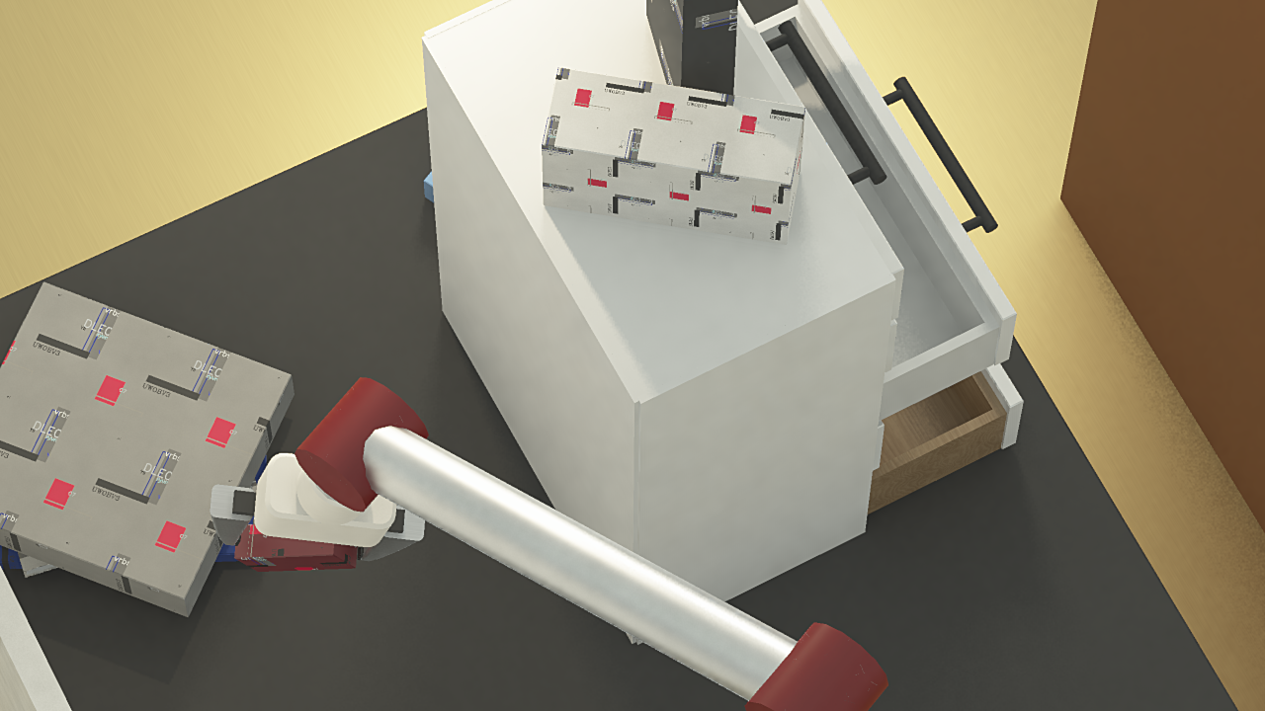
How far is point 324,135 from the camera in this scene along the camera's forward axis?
4773mm

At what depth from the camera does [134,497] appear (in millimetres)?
3680

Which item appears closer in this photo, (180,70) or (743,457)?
(743,457)

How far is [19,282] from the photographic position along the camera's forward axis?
4.71 meters

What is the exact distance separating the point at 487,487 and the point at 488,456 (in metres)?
0.58

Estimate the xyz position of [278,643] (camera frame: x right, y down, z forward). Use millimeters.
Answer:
(-269, 219, 3702)

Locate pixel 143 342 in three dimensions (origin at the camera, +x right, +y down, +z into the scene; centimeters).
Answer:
(-37.5, -1.0, 373.4)

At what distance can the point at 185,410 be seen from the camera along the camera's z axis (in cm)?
371.0

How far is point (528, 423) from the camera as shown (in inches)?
145.33

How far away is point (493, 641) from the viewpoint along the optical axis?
3.70 meters

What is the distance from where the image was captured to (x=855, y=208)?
3.36 meters

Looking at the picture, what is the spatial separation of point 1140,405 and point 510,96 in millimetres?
1412

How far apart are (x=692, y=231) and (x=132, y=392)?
0.57 meters

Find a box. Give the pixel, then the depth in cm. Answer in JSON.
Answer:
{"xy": [292, 553], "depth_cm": 353.2}

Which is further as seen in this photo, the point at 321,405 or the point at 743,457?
the point at 321,405

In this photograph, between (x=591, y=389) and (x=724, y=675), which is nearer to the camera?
(x=724, y=675)

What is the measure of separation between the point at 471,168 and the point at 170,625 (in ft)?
1.60

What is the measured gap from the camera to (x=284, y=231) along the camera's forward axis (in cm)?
384.6
